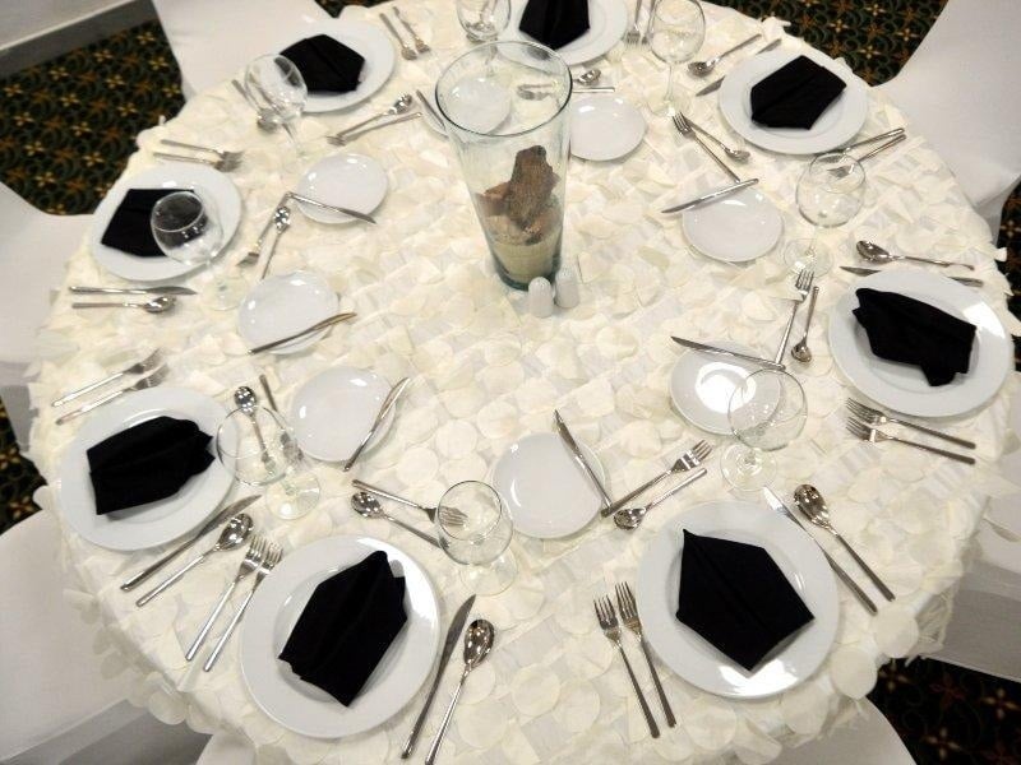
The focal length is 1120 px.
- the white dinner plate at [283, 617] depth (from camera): 1.42 m
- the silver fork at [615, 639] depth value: 1.38 m
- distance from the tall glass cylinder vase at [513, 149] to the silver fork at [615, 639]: 0.65 m
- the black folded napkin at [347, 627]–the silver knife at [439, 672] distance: 0.13 m
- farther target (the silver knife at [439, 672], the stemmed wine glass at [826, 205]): The stemmed wine glass
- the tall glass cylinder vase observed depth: 1.49 m
